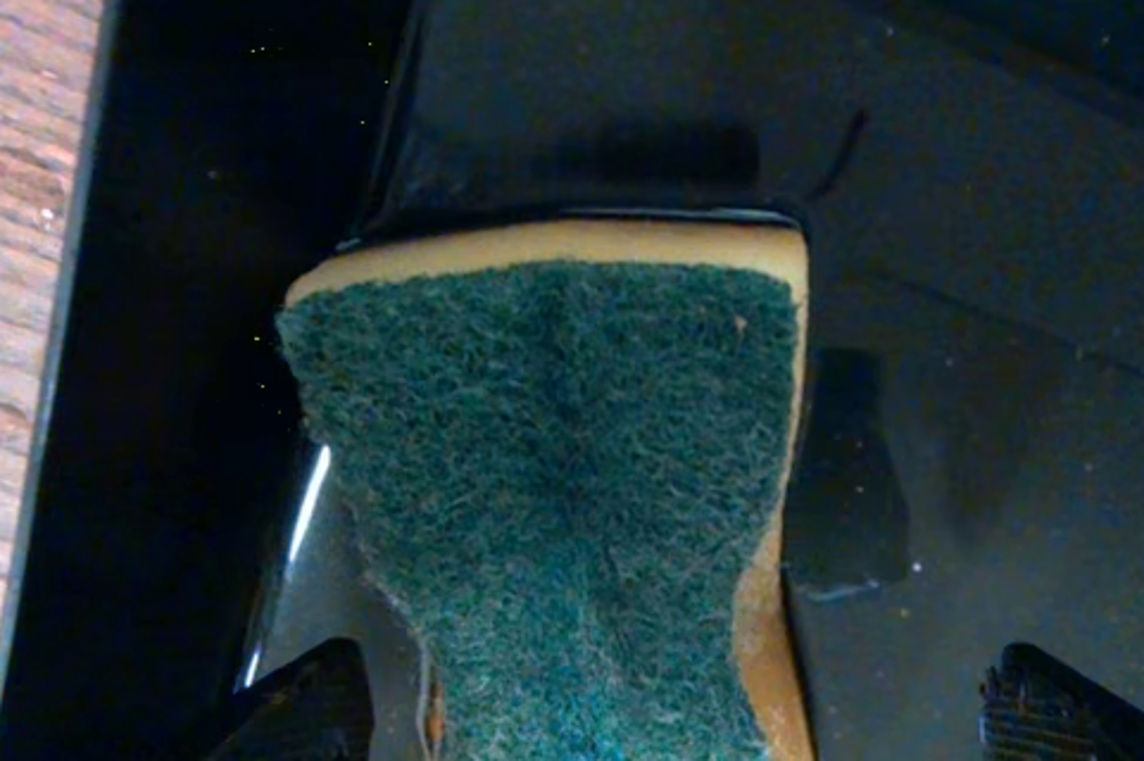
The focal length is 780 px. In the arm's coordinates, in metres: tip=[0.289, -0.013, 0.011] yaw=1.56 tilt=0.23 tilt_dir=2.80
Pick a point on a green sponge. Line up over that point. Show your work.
Green sponge: at (555, 529)
Going straight down, the gripper lands at: (670, 683)
Gap right in the picture ≈ -0.013 m
Gap up in the picture ≈ 0.023 m
Picture right, in the arm's axes = (cos(yaw), sin(yaw)) = (cos(1.56), sin(1.56)) = (0.011, 1.000)
Picture up, in the arm's axes = (-sin(yaw), cos(yaw)) = (-1.000, 0.011)
Move = gap right × picture right + gap up × picture up = -0.013 × (0.011, 1.000) + 0.023 × (-1.000, 0.011) = (-0.023, -0.013) m
Target = tip + move = (0.289, -0.013) + (-0.023, -0.013) = (0.266, -0.026) m
Distance to move = √((-0.023)² + (-0.013)²) = 0.026 m
Lined up before the move (within 0.02 m)? 0.026 ≥ 0.02, so no
